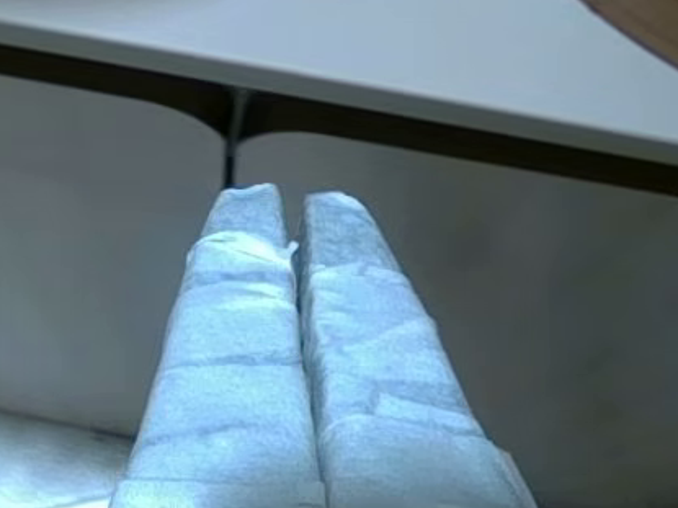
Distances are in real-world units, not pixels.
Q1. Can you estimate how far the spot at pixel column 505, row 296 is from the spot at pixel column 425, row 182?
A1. 135 mm

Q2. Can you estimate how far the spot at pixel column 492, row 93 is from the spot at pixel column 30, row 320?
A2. 511 mm

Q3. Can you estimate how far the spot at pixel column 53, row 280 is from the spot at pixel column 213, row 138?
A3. 275 mm

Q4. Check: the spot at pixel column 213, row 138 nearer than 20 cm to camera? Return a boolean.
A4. false

